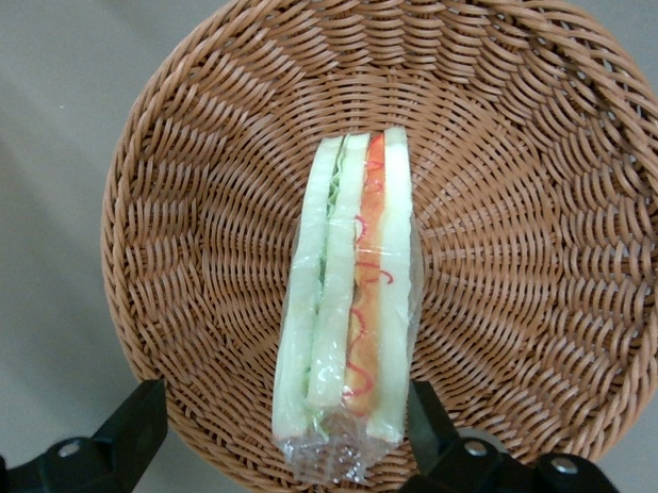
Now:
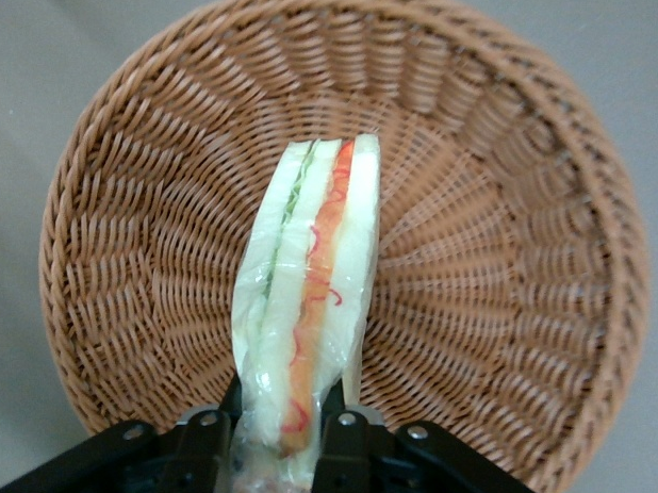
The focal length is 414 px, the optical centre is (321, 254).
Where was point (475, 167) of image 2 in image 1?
[515, 135]
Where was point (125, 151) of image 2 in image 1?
[174, 137]
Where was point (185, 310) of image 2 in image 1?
[235, 287]
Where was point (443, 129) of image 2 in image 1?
[481, 98]
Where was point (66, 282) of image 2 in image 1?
[126, 264]
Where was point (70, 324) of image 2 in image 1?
[131, 302]
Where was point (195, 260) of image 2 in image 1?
[242, 239]
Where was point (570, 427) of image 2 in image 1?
[618, 384]
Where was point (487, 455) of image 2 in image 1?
[532, 416]
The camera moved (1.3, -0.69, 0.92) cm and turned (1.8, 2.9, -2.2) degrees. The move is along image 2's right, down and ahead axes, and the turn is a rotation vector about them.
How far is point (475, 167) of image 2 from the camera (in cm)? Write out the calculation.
In image 1: (515, 135)
Lens distortion: small
Corrected for the turn = (515, 135) rotated by (-1.8, -2.9, 2.2) degrees = (493, 158)
Parallax in x = 493 - 475 = 18 px
Pixels from centre = 493 - 321 = 172 px
Depth = (focal length · move right - pixels from centre · move ahead) / parallax = (414 · 1.3 - 172 · 0.92) / 18 = (538.2 - 158.24) / 18 = 379.96 / 18 = 21.1 cm
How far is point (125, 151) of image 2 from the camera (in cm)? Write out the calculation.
In image 1: (174, 137)
Lens distortion: small
Corrected for the turn = (174, 137) rotated by (-1.8, -2.9, 2.2) degrees = (156, 143)
Parallax in x = 156 - 125 = 31 px
Pixels from centre = 156 - 321 = -165 px
Depth = (focal length · move right - pixels from centre · move ahead) / parallax = (414 · 1.3 - (-165) · 0.92) / 31 = (538.2 - (-151.8)) / 31 = 690 / 31 = 22.3 cm
